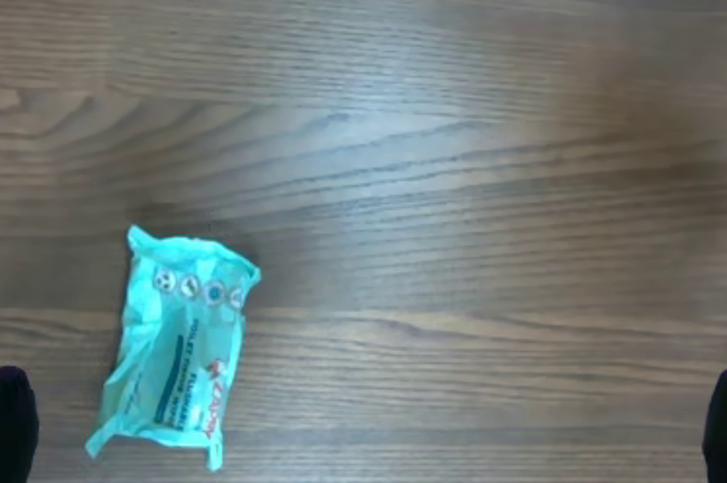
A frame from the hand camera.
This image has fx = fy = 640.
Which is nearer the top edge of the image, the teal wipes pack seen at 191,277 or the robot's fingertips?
the teal wipes pack seen at 191,277
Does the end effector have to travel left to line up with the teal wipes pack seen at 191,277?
yes
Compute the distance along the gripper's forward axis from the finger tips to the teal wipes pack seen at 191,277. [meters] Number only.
0.221
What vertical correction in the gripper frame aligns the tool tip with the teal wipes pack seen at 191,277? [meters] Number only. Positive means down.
0.130
